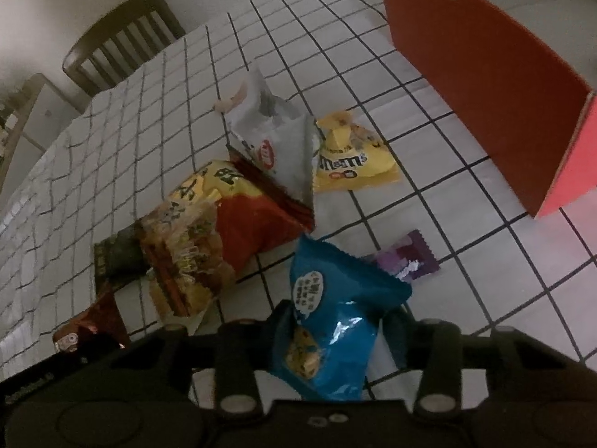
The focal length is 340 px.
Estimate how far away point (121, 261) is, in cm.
23.3
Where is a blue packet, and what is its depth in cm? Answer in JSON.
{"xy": [338, 309], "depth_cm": 12.4}
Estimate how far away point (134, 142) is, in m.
0.33
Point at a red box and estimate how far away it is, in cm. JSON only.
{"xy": [483, 68], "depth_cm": 15.7}
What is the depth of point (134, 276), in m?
0.24
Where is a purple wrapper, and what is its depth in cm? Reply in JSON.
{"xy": [408, 261], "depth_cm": 18.8}
